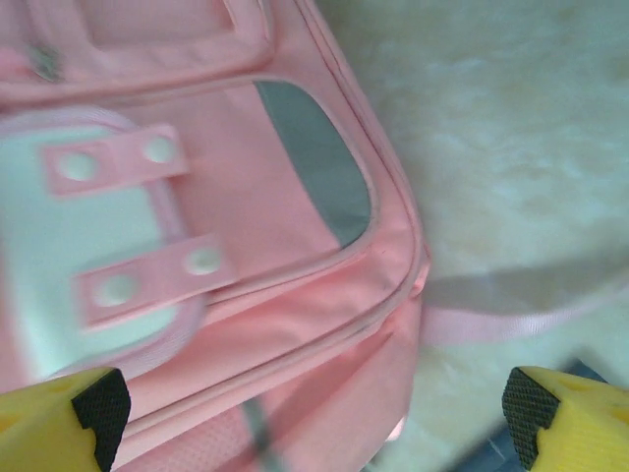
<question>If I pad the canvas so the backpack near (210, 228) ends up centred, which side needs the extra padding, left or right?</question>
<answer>left</answer>
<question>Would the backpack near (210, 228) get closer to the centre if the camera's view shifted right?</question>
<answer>no</answer>
